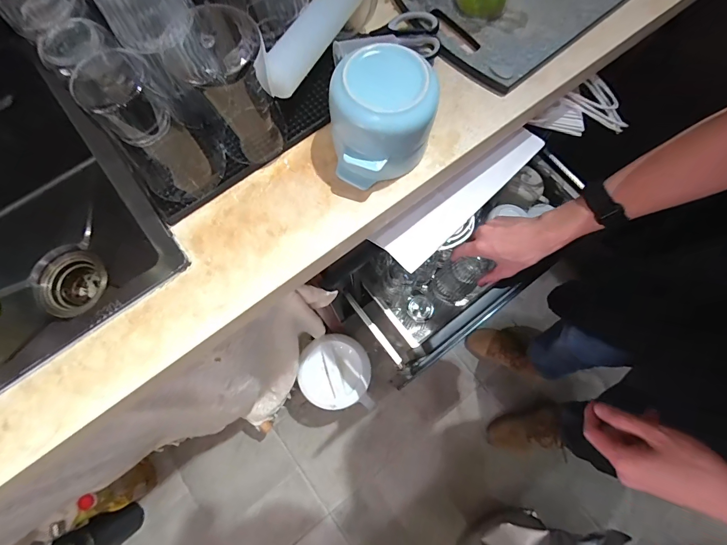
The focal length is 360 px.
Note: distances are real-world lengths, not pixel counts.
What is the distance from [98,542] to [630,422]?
1.105 meters

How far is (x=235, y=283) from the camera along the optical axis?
34.5 centimetres

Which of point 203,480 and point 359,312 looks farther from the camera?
point 203,480

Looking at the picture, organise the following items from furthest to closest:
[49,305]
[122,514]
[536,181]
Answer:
[122,514], [536,181], [49,305]

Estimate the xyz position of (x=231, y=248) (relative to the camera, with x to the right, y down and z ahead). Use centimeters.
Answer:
(-13.0, -2.3, 35.7)

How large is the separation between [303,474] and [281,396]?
313 millimetres

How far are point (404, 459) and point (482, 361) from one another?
1.193ft

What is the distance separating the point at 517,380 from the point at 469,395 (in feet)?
0.497

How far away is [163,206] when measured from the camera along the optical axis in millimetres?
364

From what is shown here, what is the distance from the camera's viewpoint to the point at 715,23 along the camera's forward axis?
0.498 m

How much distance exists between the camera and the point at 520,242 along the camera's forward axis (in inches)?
18.25

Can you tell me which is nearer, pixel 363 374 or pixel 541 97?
pixel 541 97

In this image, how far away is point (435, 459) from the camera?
1048 mm

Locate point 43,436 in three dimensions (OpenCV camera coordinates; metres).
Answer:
(-0.268, 0.138, 0.305)

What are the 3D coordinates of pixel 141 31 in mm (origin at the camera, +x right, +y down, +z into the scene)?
(-184, -200, 302)

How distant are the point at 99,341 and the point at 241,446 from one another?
0.819 meters

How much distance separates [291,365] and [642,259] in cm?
63.1

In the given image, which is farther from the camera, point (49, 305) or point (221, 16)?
point (49, 305)

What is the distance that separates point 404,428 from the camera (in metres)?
1.059

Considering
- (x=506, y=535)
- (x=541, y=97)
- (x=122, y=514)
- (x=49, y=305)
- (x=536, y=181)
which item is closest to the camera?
(x=541, y=97)

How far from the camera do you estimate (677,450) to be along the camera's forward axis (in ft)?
1.053

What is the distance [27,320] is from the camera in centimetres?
60.5

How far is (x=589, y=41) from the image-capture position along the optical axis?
415 mm
